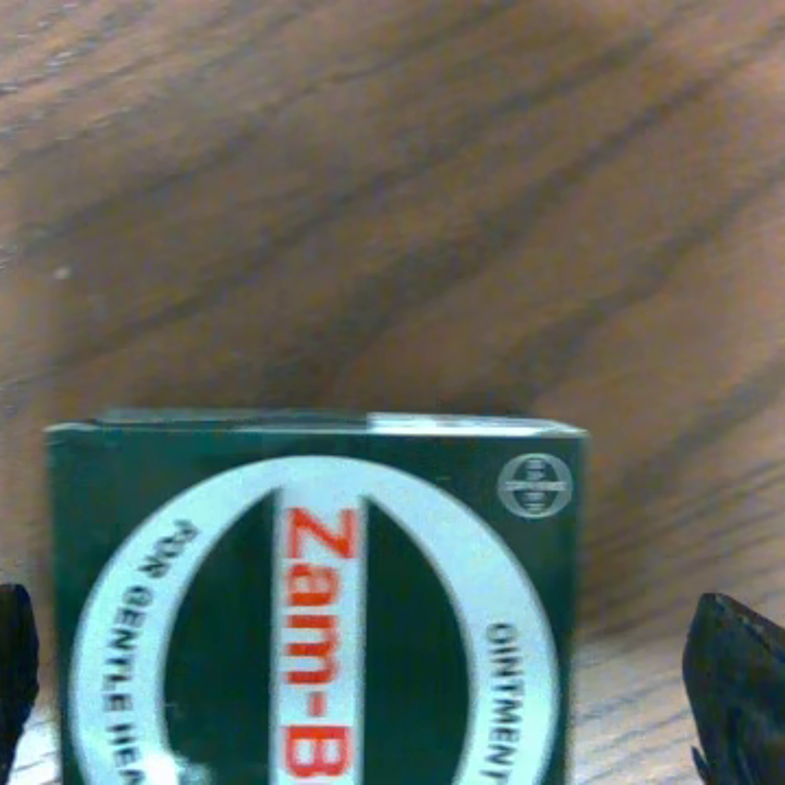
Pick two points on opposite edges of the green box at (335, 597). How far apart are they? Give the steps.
Real span ~ 6.0 cm
Opposite edges: (57, 597), (574, 597)
Span in the image = 574 - 57 = 517 px
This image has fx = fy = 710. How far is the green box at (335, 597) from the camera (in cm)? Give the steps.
Distance = focal length * real span / span in the image = 710 * 6.0 / 517 = 8.2 cm
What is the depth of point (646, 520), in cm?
10.9
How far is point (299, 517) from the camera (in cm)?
8.2
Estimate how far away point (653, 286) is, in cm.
10.8
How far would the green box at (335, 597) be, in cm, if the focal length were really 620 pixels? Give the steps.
Distance = focal length * real span / span in the image = 620 * 6.0 / 517 = 7.2 cm
